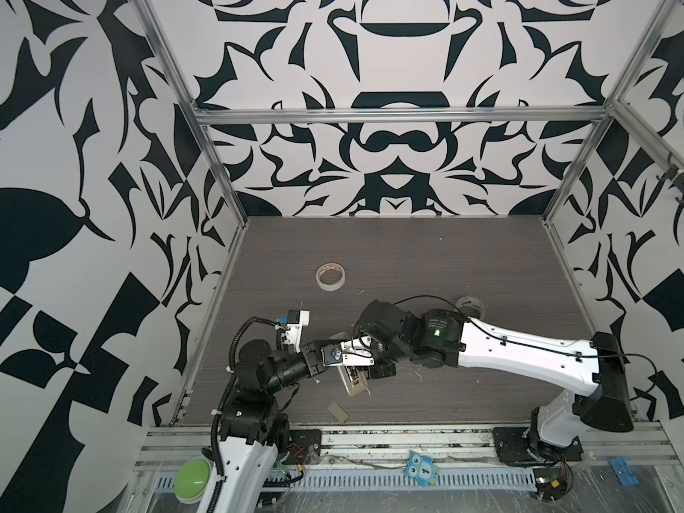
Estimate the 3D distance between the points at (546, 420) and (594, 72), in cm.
88.3
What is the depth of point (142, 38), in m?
0.771
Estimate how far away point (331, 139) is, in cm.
102.7
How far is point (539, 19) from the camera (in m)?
0.785
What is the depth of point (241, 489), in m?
0.531
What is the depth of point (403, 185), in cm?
116.6
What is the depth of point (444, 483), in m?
0.715
